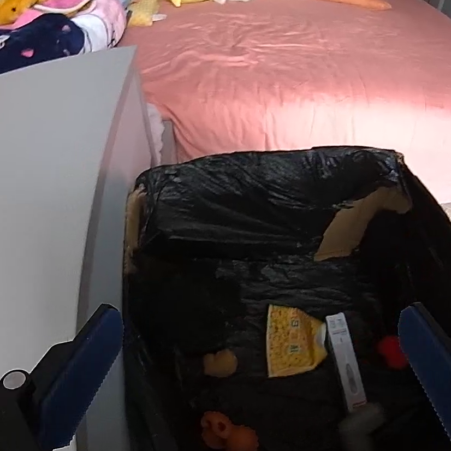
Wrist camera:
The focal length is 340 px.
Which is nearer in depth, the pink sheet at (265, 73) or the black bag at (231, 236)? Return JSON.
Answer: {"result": "black bag"}
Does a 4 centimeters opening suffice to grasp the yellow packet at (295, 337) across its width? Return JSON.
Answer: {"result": false}
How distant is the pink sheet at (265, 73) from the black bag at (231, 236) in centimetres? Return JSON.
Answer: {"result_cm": 60.1}
